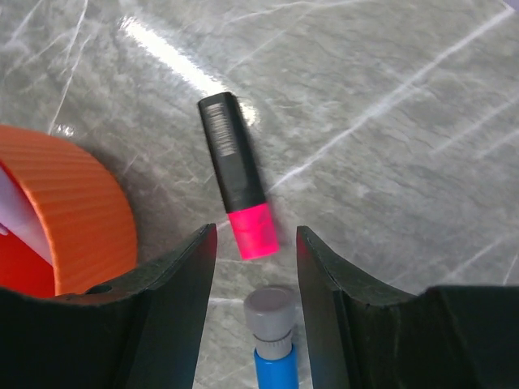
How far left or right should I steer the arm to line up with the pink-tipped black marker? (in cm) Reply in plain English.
About 1.5 cm to the left, I think.
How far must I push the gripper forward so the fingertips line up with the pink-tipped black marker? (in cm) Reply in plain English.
Still 5.4 cm.
